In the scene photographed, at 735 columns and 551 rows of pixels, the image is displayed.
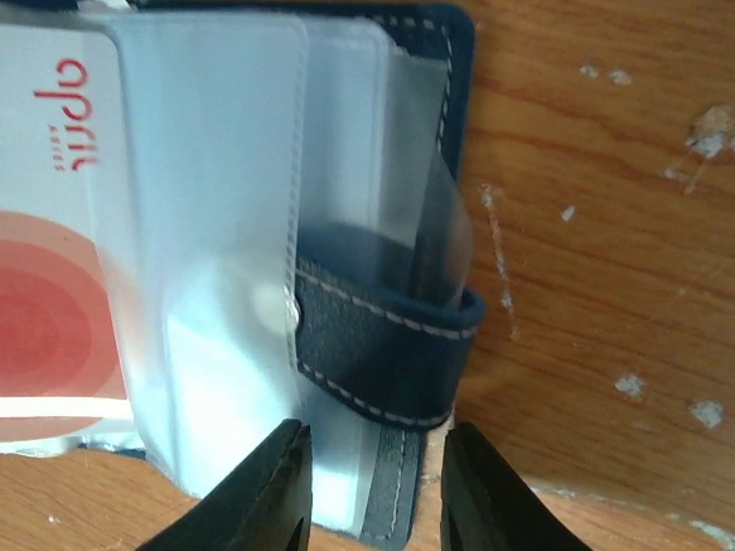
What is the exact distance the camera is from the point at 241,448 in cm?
10.0

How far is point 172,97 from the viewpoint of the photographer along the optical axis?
0.267 feet

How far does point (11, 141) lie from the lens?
92 millimetres

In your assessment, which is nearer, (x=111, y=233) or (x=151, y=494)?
(x=111, y=233)

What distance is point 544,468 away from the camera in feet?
0.299

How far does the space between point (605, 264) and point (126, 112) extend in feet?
0.279

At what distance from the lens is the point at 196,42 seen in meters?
0.077

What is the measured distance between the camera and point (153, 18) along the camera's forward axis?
0.081 m

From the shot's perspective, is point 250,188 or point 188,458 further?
point 188,458

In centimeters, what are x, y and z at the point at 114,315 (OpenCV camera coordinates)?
(-5.3, 0.8, 10.3)

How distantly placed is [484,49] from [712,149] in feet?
0.115

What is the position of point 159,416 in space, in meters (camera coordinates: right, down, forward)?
(-0.044, 0.030, 0.105)

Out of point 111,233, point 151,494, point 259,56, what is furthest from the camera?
point 151,494

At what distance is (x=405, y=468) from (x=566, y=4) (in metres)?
0.083

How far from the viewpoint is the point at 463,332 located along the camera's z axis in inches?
2.90

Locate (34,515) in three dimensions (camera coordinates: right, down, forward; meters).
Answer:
(-0.103, 0.074, 0.153)

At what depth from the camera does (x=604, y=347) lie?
0.081 metres

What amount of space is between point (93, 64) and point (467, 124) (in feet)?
0.218

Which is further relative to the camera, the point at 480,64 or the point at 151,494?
the point at 151,494

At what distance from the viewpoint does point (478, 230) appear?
0.082 metres

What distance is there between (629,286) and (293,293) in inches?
2.12

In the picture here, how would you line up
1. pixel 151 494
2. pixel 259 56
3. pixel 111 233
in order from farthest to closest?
pixel 151 494
pixel 111 233
pixel 259 56

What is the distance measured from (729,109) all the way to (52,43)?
0.108m
